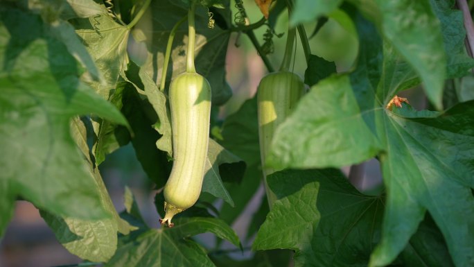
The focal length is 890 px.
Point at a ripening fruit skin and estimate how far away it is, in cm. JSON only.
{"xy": [187, 141], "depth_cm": 86.2}
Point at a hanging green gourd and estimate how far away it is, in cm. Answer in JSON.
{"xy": [276, 104], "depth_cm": 88.9}
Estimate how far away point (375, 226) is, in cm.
90.1
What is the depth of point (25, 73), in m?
0.73
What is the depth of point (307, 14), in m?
0.66
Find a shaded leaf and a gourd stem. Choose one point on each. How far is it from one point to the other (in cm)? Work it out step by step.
Shaded leaf: pixel (90, 229), depth ≈ 89.2 cm
Gourd stem: pixel (169, 52), depth ≈ 93.5 cm
Gap across the image ≈ 19.6 cm
Depth gap = 93.5 - 89.2 = 4.3 cm
Straight-line distance = √(gap across the image² + depth gap²) = √(19.6² + 4.3²) = 20.1 cm
